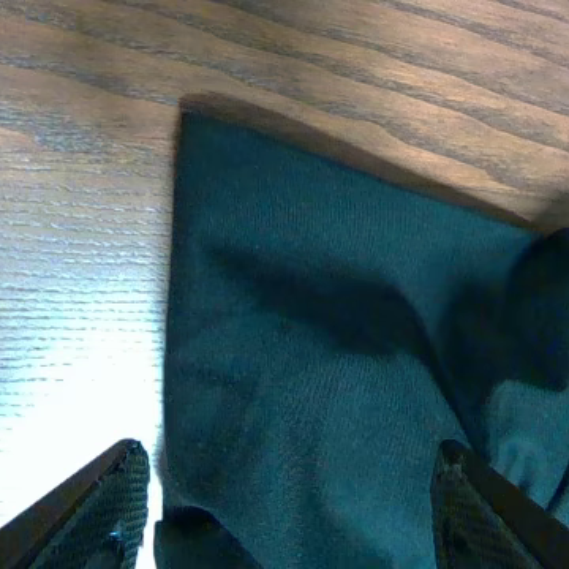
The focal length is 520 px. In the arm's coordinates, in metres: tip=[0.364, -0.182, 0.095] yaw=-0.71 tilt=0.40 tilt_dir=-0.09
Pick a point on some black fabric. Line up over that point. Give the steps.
Black fabric: at (389, 324)
Spot straight below the gripper: (193, 320)
Error right in the image ~ 0.074 m
Error up in the image ~ -0.005 m
Image right, in the arm's axes = (cos(yaw), sin(yaw)) = (cos(-0.71), sin(-0.71)) = (0.758, -0.652)
Image up, in the arm's axes = (-sin(yaw), cos(yaw)) = (0.652, 0.758)
Move = error right * image right + error up * image up = 0.074 * (0.758, -0.652) + (-0.005) * (0.652, 0.758) = (0.053, -0.052) m
Goal = tip + move = (0.364, -0.182) + (0.053, -0.052) = (0.417, -0.234) m
Length of the move = sqrt(0.053**2 + (-0.052)**2) = 0.074 m
Lined up before moving (within 0.02 m)? 0.074 >= 0.02, so no
